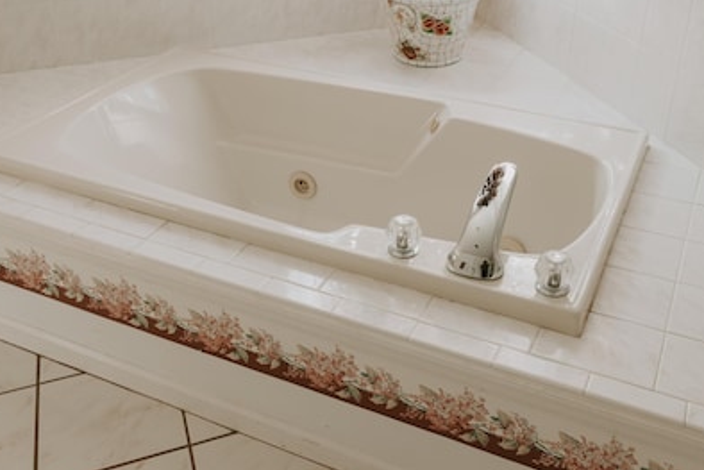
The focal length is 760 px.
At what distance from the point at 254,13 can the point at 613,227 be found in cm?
151

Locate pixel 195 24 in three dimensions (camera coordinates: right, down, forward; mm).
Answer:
(-515, -696, 2493)

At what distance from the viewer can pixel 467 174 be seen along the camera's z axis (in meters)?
2.00

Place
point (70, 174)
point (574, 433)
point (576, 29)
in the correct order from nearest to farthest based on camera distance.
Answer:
1. point (574, 433)
2. point (70, 174)
3. point (576, 29)

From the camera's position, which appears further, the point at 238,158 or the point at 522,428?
the point at 238,158

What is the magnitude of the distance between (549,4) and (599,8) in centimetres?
24

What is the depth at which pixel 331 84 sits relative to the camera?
2173mm

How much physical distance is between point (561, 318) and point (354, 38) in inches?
61.8

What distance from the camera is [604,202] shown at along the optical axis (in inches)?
63.8

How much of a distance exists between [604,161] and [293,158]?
94 cm

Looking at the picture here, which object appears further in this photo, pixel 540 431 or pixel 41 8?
pixel 41 8

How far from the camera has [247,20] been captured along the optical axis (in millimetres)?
2538

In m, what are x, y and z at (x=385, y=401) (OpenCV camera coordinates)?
(0.06, 0.32, 1.49)

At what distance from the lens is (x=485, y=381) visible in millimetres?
1324

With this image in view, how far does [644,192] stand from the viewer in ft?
5.65

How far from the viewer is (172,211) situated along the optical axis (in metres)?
1.66

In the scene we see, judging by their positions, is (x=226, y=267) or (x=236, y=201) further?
(x=236, y=201)

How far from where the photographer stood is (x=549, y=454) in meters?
1.36

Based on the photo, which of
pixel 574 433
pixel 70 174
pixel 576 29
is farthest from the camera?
pixel 576 29

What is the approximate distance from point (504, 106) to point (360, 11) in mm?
854

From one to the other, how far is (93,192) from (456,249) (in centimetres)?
85

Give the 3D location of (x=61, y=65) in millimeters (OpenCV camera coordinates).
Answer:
(-915, -537, 2416)

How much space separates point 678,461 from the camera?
1241 millimetres
